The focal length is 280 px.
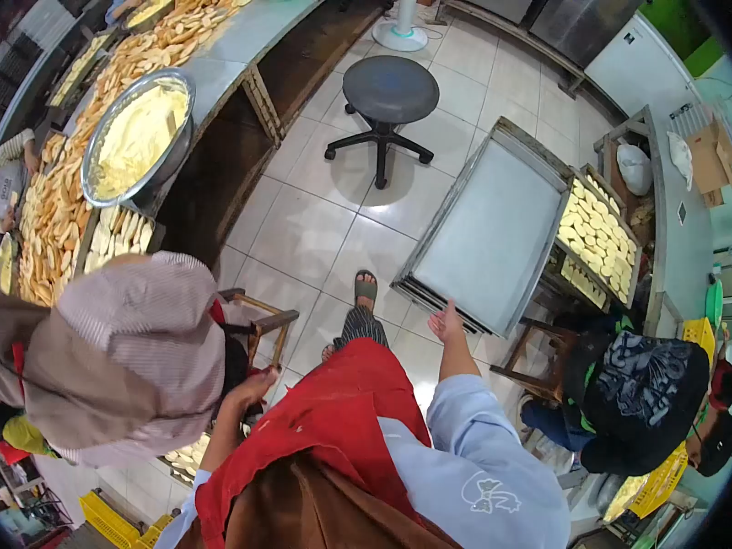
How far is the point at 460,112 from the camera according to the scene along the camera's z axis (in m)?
1.39

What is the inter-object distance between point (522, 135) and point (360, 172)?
2.594ft

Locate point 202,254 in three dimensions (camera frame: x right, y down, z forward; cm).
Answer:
(-78.9, -9.4, 120.0)

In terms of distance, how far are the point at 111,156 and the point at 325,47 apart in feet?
4.43

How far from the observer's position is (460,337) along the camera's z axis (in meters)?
0.57

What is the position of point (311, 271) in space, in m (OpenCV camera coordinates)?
(-0.249, -0.012, 1.275)

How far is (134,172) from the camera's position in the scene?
1.969 ft

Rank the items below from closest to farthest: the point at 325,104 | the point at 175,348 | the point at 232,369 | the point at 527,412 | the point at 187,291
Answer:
the point at 175,348, the point at 187,291, the point at 232,369, the point at 527,412, the point at 325,104

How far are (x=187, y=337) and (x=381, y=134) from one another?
1.16m

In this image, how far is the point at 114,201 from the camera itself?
0.51 m

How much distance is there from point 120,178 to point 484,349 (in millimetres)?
1718

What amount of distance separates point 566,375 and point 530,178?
691 millimetres

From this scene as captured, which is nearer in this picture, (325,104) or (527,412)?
(527,412)

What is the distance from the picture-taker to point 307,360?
4.116 feet

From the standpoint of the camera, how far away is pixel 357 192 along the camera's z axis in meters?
1.33

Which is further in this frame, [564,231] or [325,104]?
[325,104]

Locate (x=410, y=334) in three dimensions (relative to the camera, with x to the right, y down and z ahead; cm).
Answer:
(20.8, 27.9, 128.4)

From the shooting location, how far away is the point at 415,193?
136.3 centimetres

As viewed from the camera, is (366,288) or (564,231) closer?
(564,231)

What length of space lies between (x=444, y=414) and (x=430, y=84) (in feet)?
3.57

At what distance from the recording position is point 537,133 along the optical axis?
1376mm

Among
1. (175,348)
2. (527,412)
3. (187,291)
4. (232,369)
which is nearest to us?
(175,348)

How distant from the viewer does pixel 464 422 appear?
10.63 inches
